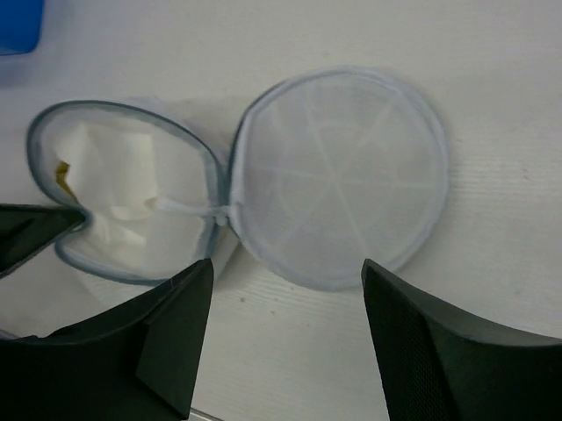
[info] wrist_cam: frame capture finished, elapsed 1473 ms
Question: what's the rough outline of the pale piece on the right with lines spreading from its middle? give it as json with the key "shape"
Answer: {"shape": "round"}

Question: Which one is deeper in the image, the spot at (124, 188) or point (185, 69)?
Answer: Point (185, 69) sits farther back.

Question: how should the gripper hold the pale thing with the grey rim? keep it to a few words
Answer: gently, without squashing it

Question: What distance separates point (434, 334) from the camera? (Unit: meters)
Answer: It's 0.076 meters away.

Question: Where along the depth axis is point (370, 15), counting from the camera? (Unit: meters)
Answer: 0.267 meters from the camera.

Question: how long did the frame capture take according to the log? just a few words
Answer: 1473 ms

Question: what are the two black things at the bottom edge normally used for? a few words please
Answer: gripping and picking things up

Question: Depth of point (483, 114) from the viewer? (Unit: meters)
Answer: The depth is 0.233 meters.

